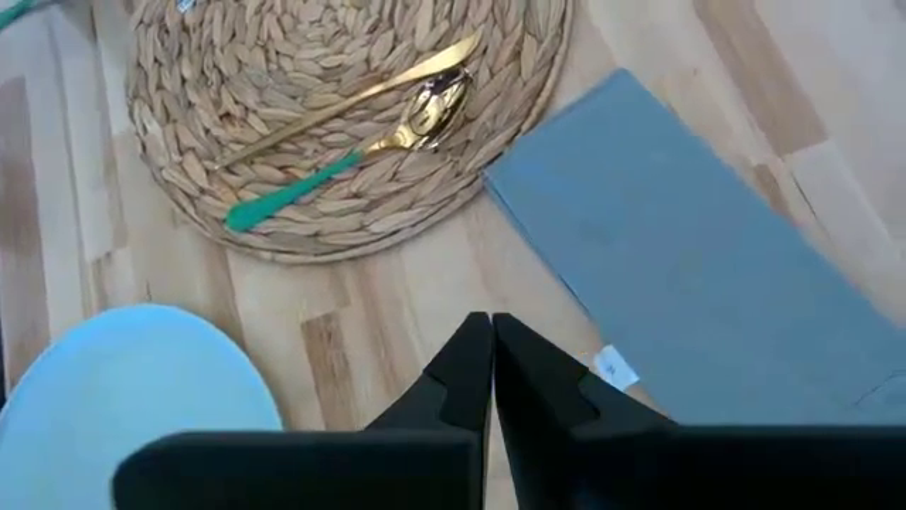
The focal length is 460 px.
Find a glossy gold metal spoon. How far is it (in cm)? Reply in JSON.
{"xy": [436, 108], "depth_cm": 31.3}
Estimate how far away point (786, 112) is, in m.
0.268
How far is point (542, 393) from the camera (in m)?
0.069
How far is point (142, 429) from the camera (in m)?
0.333
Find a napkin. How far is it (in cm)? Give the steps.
Pixel: (687, 276)
Opposite edges: (631, 362), (774, 214)
Size in the image = sqrt((774 - 631)^2 + (362 - 214)^2) = 206 px
Real size ≈ 11.6 cm
Distance = focal length * real size / size in the image = 460 * 11.6 / 206 = 25.9 cm
